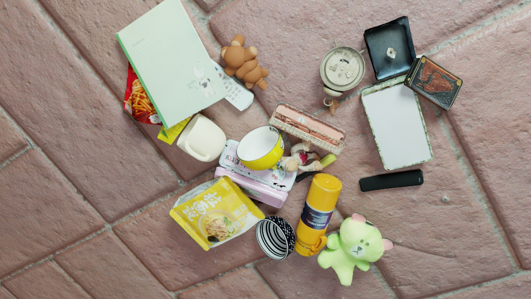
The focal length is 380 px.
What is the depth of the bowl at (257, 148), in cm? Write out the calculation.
Edge pixels: (236, 148), (283, 148)
True span ~ 11.4 cm
Span in the image = 283 - 236 = 47 px
Distance from the camera = focal length * true span / span in the image = 380 * 11.4 / 47 = 92.2 cm
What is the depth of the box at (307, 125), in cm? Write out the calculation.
Edge pixels: (273, 112), (344, 145)
True span ~ 18.3 cm
Span in the image = sqrt((344 - 273)**2 + (145 - 112)**2) = 78 px
Distance from the camera = focal length * true span / span in the image = 380 * 18.3 / 78 = 89.2 cm
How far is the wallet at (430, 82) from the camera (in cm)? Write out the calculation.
Edge pixels: (410, 67), (456, 97)
True span ~ 11.4 cm
Span in the image = sqrt((456 - 410)**2 + (97 - 67)**2) = 55 px
Distance from the camera = focal length * true span / span in the image = 380 * 11.4 / 55 = 78.8 cm
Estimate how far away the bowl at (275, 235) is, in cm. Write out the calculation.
Edge pixels: (275, 216), (275, 260)
True span ~ 12.1 cm
Span in the image = 260 - 216 = 44 px
Distance from the camera = focal length * true span / span in the image = 380 * 12.1 / 44 = 104.5 cm
